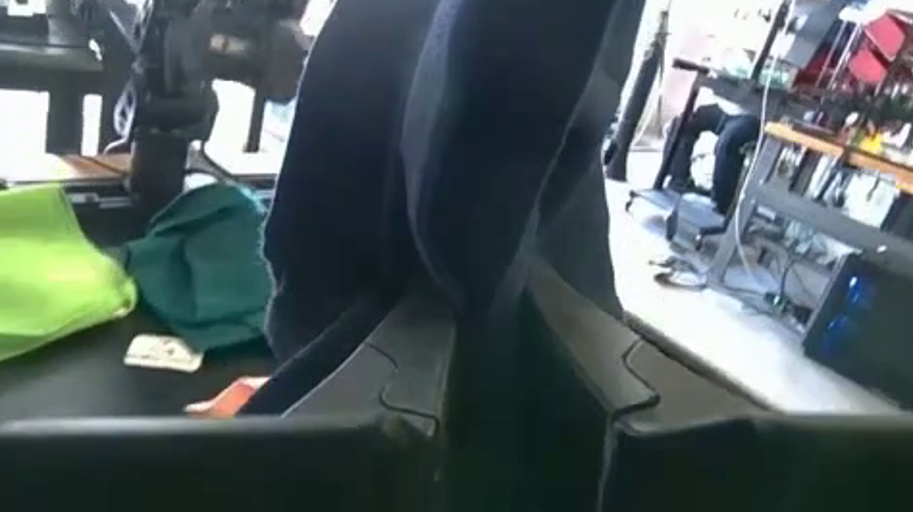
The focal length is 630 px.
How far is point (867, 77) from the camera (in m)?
3.42
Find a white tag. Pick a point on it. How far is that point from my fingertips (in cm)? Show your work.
Where the fingertips would meet: at (491, 292), depth: about 10.9 cm
White tag: at (155, 353), depth: about 45.2 cm
Ahead = object depth - fingertip depth = 45.2 - 10.9 = 34.3 cm
Right of the fingertips: about -20.9 cm
Down from the fingertips: about 10.3 cm
Distance = sqrt(ahead^2 + right^2 + down^2) = sqrt(34.3^2 + (-20.9)^2 + 10.3^2) = 41.5 cm
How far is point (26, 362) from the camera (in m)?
0.42
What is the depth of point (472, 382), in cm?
8.6
